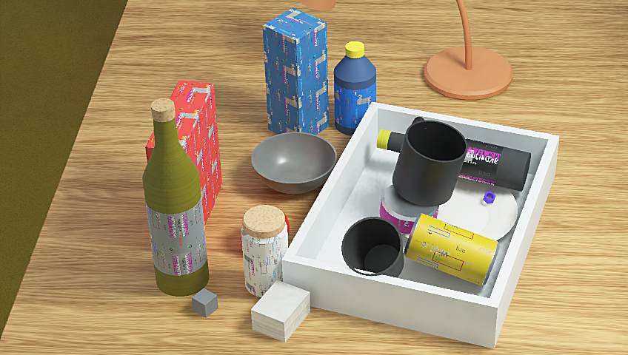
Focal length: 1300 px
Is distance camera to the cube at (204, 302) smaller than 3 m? Yes.
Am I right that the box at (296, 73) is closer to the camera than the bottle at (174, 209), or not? No.
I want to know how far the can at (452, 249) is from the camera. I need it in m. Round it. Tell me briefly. Roughly 1.8 m from the viewpoint.
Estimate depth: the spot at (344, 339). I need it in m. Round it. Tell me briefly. Close to 1.8 m.
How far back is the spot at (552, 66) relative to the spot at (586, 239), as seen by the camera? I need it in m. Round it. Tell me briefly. by 0.4 m
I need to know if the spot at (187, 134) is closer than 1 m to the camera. No.
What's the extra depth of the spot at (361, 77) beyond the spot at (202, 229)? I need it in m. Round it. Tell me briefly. My estimate is 0.3 m.
